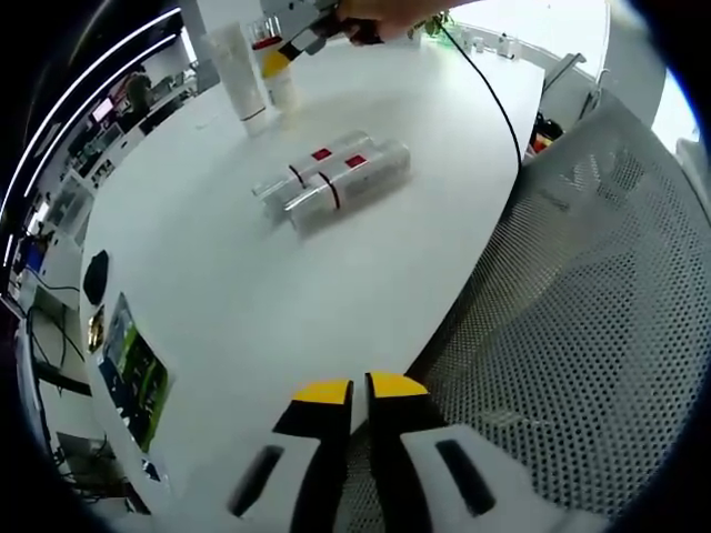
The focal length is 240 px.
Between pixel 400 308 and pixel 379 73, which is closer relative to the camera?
pixel 400 308

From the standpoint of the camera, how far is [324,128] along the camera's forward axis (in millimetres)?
273

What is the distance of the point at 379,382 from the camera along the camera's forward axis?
0.101 metres

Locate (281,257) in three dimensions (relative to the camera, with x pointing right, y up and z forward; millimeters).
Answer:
(-63, 8, 182)

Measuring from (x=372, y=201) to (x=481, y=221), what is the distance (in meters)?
0.098

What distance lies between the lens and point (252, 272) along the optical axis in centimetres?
17.8

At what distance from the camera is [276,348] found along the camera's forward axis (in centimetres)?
14.9

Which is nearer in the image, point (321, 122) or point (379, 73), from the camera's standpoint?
point (321, 122)

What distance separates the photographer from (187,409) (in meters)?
0.126

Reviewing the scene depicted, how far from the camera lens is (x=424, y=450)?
2.05 inches

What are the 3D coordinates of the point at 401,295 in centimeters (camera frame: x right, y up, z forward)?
(2.9, -2.0, 15.9)

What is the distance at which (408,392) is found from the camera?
91mm

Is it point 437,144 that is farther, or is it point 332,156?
point 437,144

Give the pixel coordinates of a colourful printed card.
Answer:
(136,372)

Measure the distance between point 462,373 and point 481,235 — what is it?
4.32 inches

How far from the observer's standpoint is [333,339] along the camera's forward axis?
149mm

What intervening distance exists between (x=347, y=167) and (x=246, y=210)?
0.112 meters
